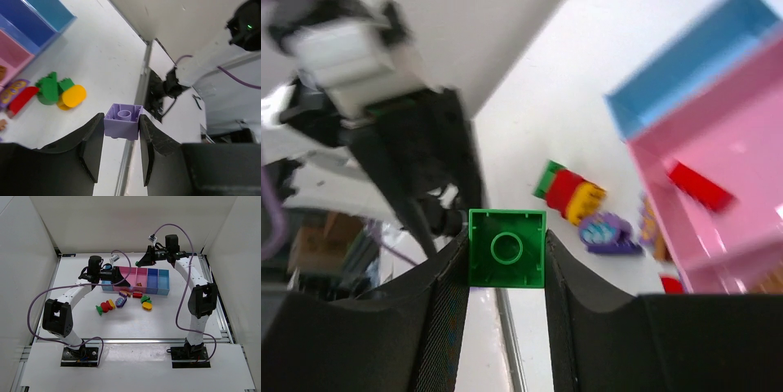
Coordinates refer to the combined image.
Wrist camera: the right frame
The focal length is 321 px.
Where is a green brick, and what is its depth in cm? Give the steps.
Position in the image: (506, 255)
Edges: (505, 287), (507, 210)
Size in pixels = √((507 − 505)² + (287 − 210)²) = 77 px
Physical size ≈ 3.2 cm
Distance from the camera = focal length × physical size / size in pixels = 321 × 3.2 / 77 = 13.3 cm
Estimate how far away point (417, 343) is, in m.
0.066
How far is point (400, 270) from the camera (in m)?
0.981
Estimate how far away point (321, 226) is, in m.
4.054
